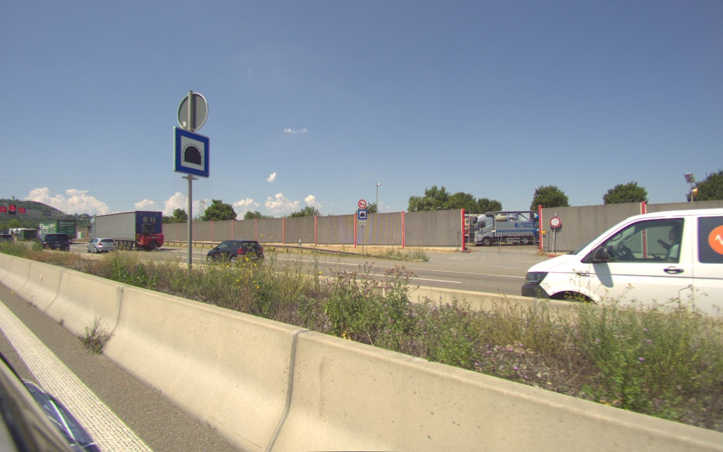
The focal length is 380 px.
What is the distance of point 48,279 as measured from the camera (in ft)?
25.1

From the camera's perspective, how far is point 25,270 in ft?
31.4

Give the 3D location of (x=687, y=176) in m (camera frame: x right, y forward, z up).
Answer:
(21.22, 24.02, 2.97)

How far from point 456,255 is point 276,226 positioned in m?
26.3

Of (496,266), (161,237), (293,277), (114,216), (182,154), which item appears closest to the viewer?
(182,154)

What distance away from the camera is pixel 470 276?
52.0ft

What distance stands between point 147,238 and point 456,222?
96.2 ft

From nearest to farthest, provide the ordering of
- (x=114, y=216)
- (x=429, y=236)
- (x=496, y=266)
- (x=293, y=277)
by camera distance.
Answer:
(x=293, y=277) < (x=496, y=266) < (x=429, y=236) < (x=114, y=216)

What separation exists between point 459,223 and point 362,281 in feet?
65.2

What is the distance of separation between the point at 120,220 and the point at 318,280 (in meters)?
36.3

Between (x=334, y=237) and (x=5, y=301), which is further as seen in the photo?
(x=334, y=237)

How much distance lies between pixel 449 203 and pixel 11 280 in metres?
41.7

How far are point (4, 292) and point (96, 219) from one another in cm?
4350

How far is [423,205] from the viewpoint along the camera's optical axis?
1887 inches

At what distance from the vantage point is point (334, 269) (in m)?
18.8

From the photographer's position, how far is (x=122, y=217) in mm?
40049

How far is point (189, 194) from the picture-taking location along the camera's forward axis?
24.0 feet

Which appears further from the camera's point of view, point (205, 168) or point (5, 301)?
point (5, 301)

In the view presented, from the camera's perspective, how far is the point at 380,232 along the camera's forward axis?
3669 centimetres

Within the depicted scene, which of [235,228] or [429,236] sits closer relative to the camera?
[429,236]

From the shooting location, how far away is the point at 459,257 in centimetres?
2690

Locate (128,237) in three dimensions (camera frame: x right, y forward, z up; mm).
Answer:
(-23423, 38666, -1294)

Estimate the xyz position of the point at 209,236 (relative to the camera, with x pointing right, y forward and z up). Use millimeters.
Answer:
(-23062, 59083, -1814)
